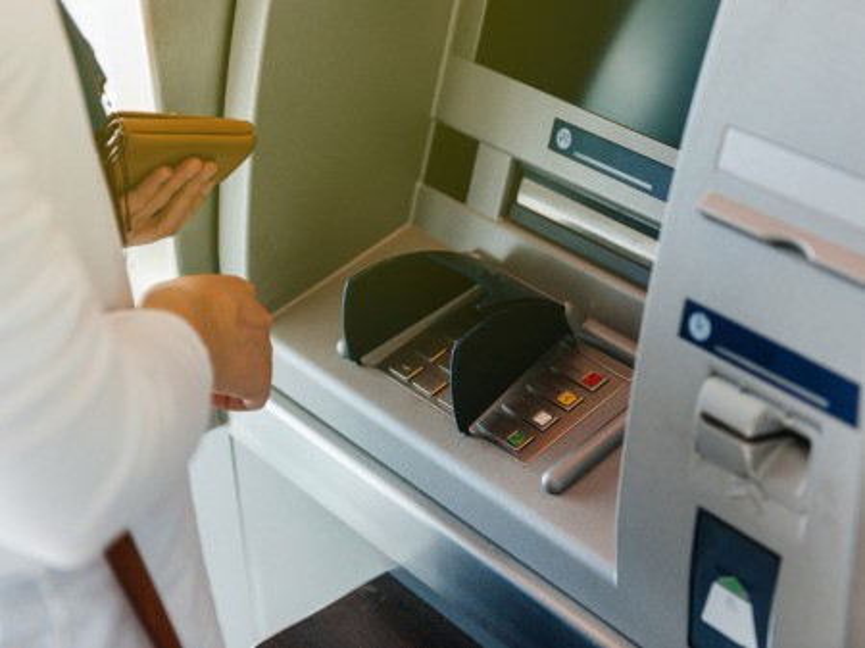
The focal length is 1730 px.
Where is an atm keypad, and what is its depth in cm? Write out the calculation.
Position in the image: (525, 400)
Edge pixels: (381, 368), (619, 406)
Span in the image = sqrt((619 - 381)^2 + (406 - 368)^2) = 241 px
True span ≈ 18.3 cm
Depth = focal length * true span / span in the image = 1730 * 18.3 / 241 = 131.4 cm
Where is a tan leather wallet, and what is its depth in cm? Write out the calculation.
Position in the image: (170, 145)
Edge pixels: (102, 154), (254, 133)
Span in the image = sqrt((254 - 102)^2 + (154 - 133)^2) = 153 px
True span ≈ 10.2 cm
Depth = focal length * true span / span in the image = 1730 * 10.2 / 153 = 115.3 cm
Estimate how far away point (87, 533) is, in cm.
91.6
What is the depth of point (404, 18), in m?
1.345
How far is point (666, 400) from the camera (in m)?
1.029
